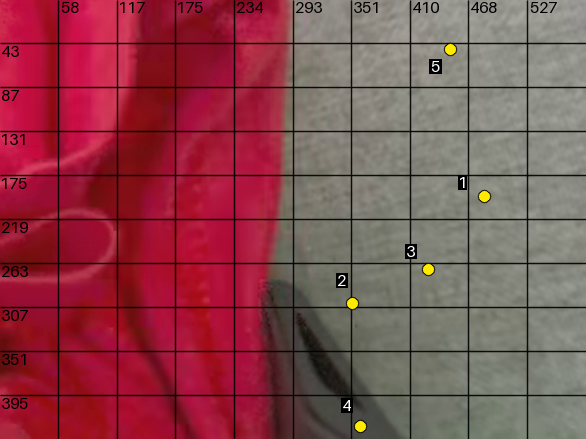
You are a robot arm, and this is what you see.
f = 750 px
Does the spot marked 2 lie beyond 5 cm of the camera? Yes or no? yes
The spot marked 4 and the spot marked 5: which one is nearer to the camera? Looks like the spot marked 4.
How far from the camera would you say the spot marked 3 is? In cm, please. About 9.9 cm from the camera.
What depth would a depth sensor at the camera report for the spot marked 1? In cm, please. The camera is 10.1 cm from the spot marked 1.
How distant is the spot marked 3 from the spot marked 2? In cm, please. My estimate is 1.0 cm.
